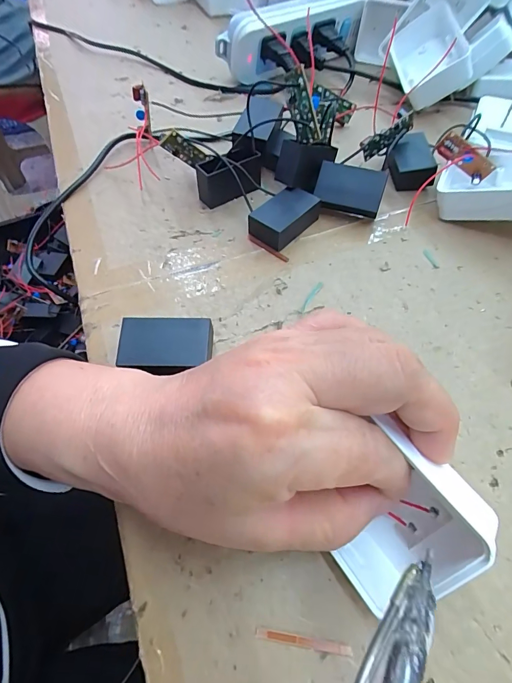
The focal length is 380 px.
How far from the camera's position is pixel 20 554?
381 mm

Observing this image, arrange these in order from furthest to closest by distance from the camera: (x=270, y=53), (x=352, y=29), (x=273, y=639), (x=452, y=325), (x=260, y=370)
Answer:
(x=352, y=29) → (x=270, y=53) → (x=452, y=325) → (x=273, y=639) → (x=260, y=370)

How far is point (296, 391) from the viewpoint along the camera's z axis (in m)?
0.112

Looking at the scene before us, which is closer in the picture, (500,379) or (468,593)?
(468,593)

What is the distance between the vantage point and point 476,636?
0.147 meters

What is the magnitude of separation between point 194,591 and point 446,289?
22.2 centimetres

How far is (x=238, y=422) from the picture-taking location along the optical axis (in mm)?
109

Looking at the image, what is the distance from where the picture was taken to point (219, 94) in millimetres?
394

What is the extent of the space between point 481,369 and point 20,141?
2272 millimetres

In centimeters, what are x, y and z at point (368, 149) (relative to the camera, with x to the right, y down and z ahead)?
(8.8, -15.1, 29.8)

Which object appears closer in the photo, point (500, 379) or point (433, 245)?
point (500, 379)

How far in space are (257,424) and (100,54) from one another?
1.791 feet

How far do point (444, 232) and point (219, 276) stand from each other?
6.65 inches

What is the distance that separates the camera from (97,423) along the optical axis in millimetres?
143

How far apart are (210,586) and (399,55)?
0.497 m

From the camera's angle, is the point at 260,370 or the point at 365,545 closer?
the point at 260,370

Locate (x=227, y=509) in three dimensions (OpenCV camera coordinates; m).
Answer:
(-0.009, 0.052, 0.116)

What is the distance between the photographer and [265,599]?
0.505 ft

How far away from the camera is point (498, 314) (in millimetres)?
234

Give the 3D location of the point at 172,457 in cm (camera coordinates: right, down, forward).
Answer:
(-2.6, 3.7, 12.0)

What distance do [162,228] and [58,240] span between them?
0.400 m

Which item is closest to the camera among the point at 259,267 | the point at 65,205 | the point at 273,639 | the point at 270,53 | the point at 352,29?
the point at 273,639

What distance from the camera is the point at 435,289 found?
247 millimetres
